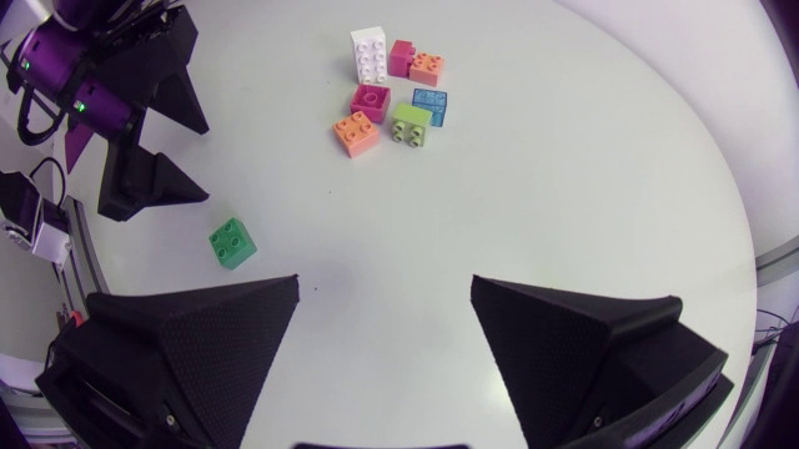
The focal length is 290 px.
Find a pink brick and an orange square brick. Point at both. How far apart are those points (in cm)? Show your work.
Pink brick: at (401, 56), depth ≈ 26.6 cm
Orange square brick: at (356, 131), depth ≈ 24.5 cm
Difference in the image plane ≈ 9.9 cm
Depth difference = 26.6 − 24.5 = 2.1 cm
Distance = √(difference in the image plane² + depth difference²) = √(9.9² + 2.1²) = 10.1 cm
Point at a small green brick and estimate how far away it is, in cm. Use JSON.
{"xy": [231, 242], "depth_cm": 20.7}
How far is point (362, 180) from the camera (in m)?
0.248
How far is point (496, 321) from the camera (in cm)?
9.5
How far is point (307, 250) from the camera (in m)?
0.226
